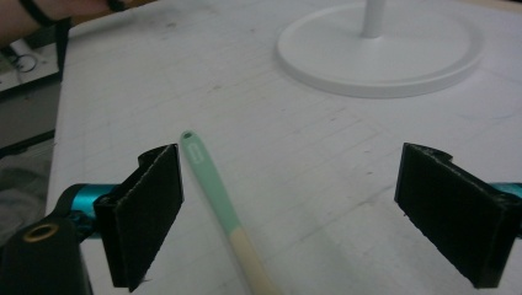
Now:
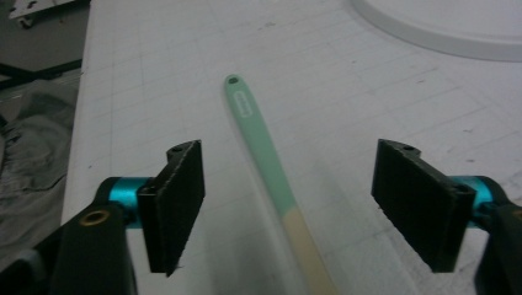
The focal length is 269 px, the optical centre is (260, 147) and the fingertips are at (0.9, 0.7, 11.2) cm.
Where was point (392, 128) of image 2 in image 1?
[313, 157]
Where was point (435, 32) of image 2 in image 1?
[339, 82]
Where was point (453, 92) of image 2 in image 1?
[356, 124]
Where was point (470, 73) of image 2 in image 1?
[368, 109]
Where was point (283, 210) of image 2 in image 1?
[230, 231]
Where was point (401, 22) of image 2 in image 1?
[315, 77]
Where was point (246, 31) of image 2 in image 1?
[198, 94]
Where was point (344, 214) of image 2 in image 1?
[278, 227]
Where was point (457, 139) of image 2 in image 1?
[360, 158]
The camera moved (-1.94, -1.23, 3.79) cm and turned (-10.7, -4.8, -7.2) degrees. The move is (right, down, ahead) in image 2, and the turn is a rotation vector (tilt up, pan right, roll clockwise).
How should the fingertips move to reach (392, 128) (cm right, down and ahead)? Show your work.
Same point in image 1: (313, 157)
Lens distortion: small
Corrected for the turn = (313, 157) rotated by (10.7, 4.8, 7.2) degrees = (339, 115)
Parallax in x = 339 - 392 = -53 px
Pixels from centre = 339 - 260 = 79 px
Depth = (focal length * move right - pixels from centre * move ahead) / parallax = (269 * (-1.94) - 79 * 3.79) / (-53) = (-521.86 - 299.41) / (-53) = -821.27 / (-53) = 15.5 cm
Right of the camera = (x - centre x) * depth / focal length = (392 - 260) * 15.5 / 269 = 7.6 cm
Down from the camera = (y - centre y) * depth / focal length = (128 - 147) * 15.5 / 269 = -1.1 cm
From the fingertips = (right, down, depth) - fingertips = (7.6, -1.1, 15.5) - (0.9, 0.7, 11.2) = (6.7, -1.8, 4.3) cm
Between the fingers? no
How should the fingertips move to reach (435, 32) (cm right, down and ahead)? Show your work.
Same point in image 1: (339, 82)
Lens distortion: small
Corrected for the turn = (339, 82) rotated by (10.7, 4.8, 7.2) degrees = (382, 36)
Parallax in x = 382 - 435 = -53 px
Pixels from centre = 382 - 260 = 122 px
Depth = (focal length * move right - pixels from centre * move ahead) / parallax = (269 * (-1.94) - 122 * 3.79) / (-53) = (-521.86 - 462.38) / (-53) = -984.24 / (-53) = 18.6 cm
Right of the camera = (x - centre x) * depth / focal length = (435 - 260) * 18.6 / 269 = 12.1 cm
Down from the camera = (y - centre y) * depth / focal length = (32 - 147) * 18.6 / 269 = -8.0 cm
From the fingertips = (right, down, depth) - fingertips = (12.1, -8.0, 18.6) - (0.9, 0.7, 11.2) = (11.2, -8.7, 7.4) cm
Between the fingers? no
